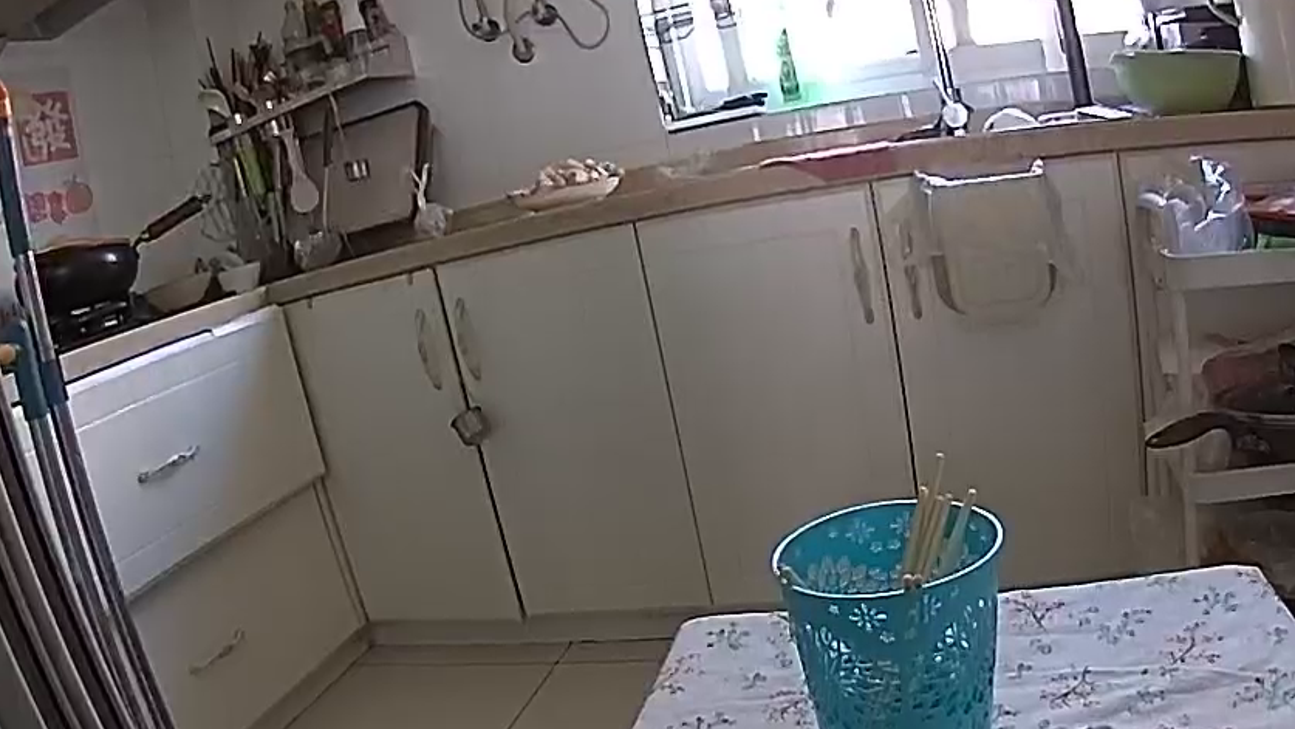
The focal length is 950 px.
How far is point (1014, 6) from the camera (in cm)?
166.4
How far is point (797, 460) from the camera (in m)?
1.485
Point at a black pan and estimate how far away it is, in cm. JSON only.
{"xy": [79, 271], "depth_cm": 147.1}
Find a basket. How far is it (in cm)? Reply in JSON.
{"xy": [896, 663], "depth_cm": 48.6}
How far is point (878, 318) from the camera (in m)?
1.366
